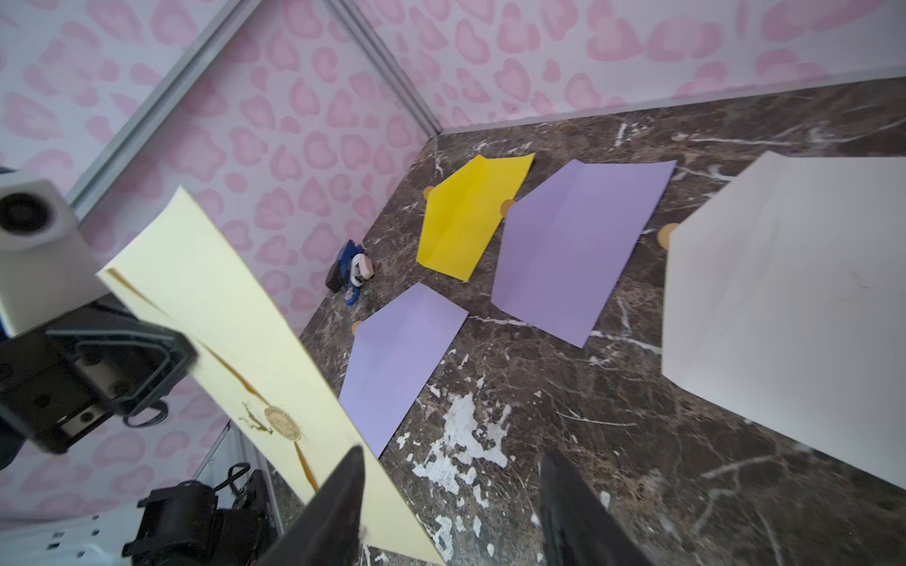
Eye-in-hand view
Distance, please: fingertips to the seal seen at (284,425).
11.1 centimetres
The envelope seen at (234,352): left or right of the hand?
Left
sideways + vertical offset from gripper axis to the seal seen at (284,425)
8.6 centimetres to the left and 4.6 centimetres down
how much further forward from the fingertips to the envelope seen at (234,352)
5.8 centimetres
